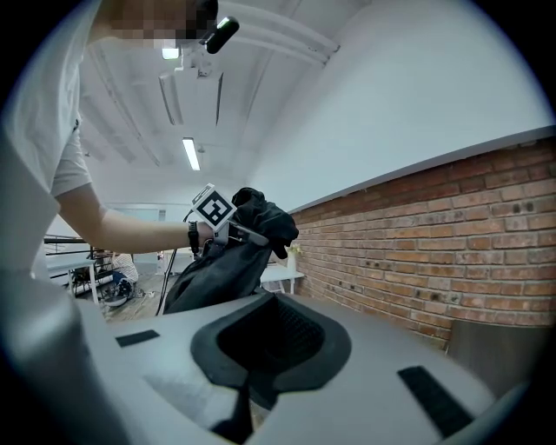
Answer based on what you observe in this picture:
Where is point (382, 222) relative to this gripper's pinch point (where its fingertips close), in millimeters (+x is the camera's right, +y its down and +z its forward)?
(589, -64, 509)

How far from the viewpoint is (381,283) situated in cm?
57.8

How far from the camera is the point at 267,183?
208.3 cm

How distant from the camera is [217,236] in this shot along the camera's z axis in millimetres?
266

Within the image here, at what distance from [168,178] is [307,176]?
4.207m

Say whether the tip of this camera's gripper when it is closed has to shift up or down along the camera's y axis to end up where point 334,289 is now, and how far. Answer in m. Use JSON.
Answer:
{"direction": "down", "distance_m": 0.450}

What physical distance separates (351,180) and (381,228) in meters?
0.325

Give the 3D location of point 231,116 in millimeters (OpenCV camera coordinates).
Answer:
(-803, -1860, 1834)

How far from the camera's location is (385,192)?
0.600 meters

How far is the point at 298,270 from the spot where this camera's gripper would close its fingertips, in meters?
1.357

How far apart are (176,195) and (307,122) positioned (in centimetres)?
387.4

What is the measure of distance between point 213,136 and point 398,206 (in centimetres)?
311.8

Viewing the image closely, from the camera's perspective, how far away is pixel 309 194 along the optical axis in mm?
1069

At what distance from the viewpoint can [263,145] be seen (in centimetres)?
243.4

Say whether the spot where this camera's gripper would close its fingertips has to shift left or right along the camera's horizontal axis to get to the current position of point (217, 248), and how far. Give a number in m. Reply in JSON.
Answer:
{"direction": "left", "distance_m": 0.130}

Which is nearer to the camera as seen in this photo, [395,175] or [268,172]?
[395,175]

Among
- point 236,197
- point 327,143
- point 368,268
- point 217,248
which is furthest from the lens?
point 327,143

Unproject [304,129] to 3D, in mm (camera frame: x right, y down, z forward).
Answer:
(269, -959, 1142)

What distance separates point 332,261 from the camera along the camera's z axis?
950mm

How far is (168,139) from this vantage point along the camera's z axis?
2.202 meters

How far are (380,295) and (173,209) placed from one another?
448.7 centimetres

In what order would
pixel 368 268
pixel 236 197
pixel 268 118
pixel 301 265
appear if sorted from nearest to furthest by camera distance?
pixel 236 197
pixel 368 268
pixel 301 265
pixel 268 118

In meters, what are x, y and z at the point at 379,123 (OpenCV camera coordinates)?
(0.539, -0.534, 0.491)

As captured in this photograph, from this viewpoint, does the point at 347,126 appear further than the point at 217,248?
Yes

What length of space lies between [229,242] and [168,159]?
14.602 ft

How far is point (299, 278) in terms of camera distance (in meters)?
1.339

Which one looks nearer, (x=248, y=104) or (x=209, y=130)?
(x=248, y=104)
